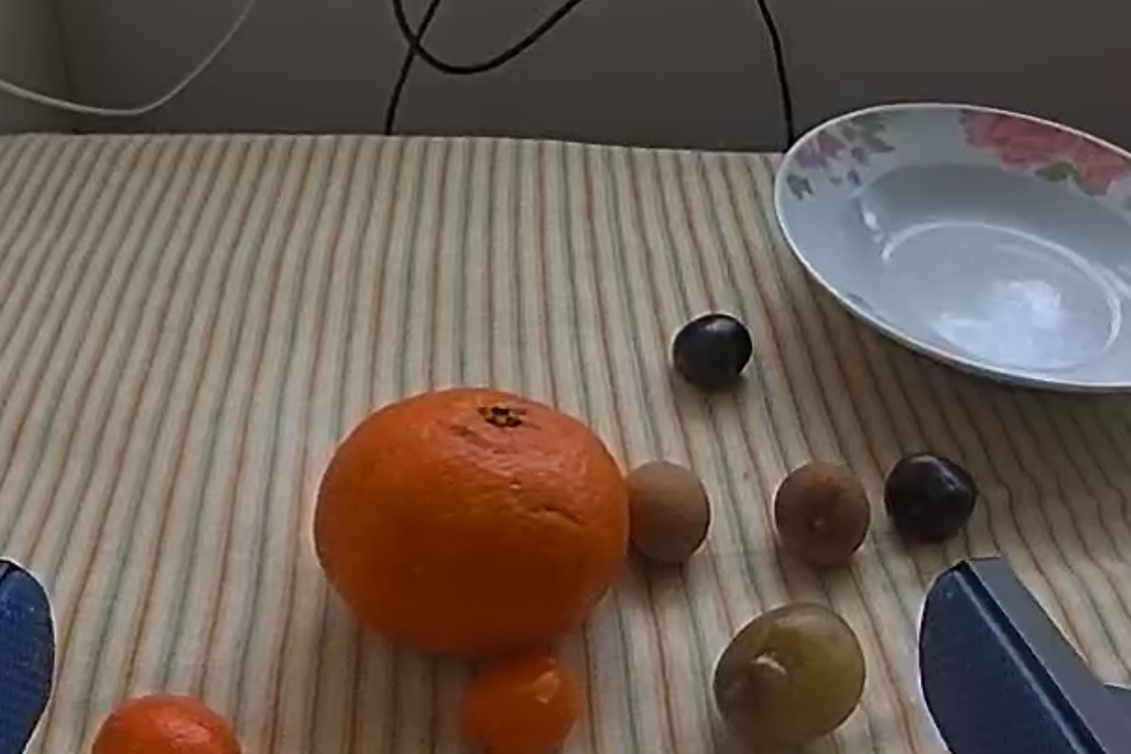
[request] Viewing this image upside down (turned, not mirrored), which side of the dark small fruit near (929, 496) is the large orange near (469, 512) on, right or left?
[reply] Right.
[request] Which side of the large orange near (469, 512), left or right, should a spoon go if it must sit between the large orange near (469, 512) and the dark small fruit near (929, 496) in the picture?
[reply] Right.
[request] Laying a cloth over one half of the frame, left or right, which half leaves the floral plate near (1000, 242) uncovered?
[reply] Left.
